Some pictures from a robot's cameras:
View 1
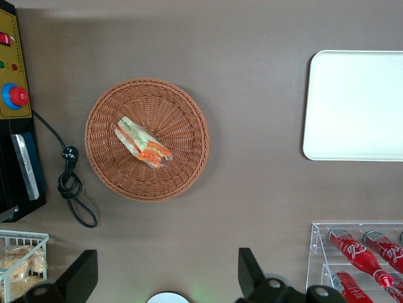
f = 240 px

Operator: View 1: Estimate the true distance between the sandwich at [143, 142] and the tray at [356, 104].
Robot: That's roughly 20.5 inches.
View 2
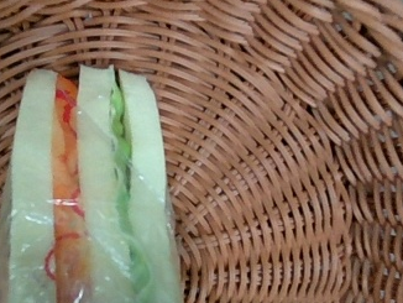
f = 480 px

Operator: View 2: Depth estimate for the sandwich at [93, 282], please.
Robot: Its depth is about 4.9 inches.
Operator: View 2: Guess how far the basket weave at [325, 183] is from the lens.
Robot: 8.3 inches from the camera.
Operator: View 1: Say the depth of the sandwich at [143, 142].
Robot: The depth is 19.8 inches.
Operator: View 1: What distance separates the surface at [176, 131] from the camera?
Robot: Close to 23.9 inches.
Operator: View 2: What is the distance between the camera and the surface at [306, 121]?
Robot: 8.1 inches.
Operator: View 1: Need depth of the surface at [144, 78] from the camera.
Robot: I'd say 23.5 inches.
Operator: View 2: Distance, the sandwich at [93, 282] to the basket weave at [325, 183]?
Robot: Roughly 4.8 inches.
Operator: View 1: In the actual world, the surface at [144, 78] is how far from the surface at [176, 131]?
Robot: Roughly 6.0 inches in a straight line.
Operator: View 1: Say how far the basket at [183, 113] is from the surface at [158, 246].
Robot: Best guess: 14.8 inches.
